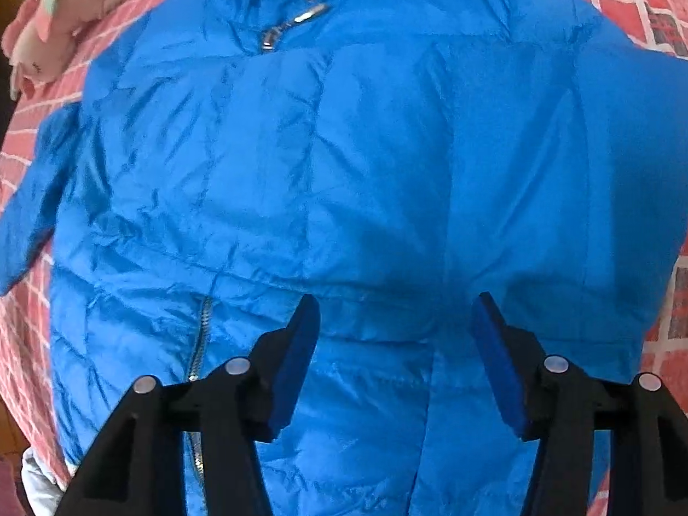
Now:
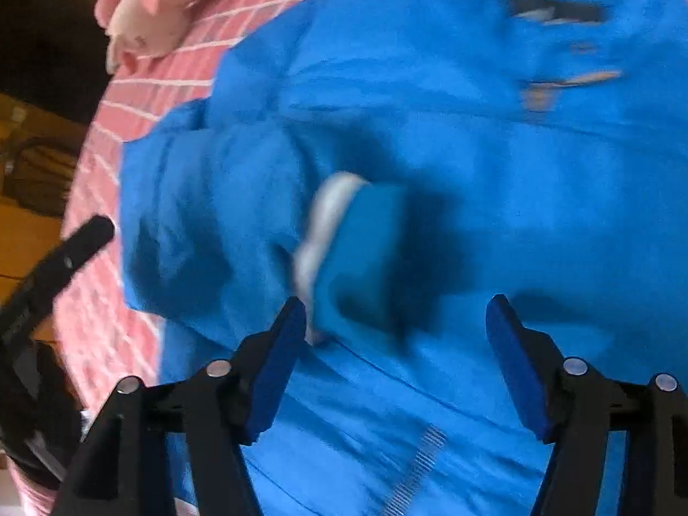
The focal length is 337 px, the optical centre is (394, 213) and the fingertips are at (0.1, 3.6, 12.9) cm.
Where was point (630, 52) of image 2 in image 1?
out of view
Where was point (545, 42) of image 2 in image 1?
[281, 0]
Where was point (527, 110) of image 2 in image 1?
[262, 51]
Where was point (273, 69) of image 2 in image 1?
[118, 67]
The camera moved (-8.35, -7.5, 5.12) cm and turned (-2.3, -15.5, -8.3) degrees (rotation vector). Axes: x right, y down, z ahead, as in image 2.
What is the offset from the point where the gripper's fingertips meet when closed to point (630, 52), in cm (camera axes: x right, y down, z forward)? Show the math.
In image 1: out of view, so can't triangulate
Depth ≈ 13.0 cm
Right of the camera ≈ 12.4 cm
Down from the camera ≈ -8.5 cm
Offset = (right, down, depth) - fingertips = (12.4, -8.5, 13.0) - (0.1, 3.6, 12.9) = (12.3, -12.1, 0.1) cm
Between the fingers? no
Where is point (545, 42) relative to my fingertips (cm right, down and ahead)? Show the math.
In image 1: (281, 0)
Lens distortion: too large to triangulate
Depth ≈ 14.9 cm
Right of the camera ≈ 8.0 cm
Down from the camera ≈ -9.1 cm
Offset = (right, down, depth) - fingertips = (8.0, -9.1, 14.9) - (0.1, 3.6, 12.9) = (7.9, -12.7, 2.0) cm
Between the fingers? no
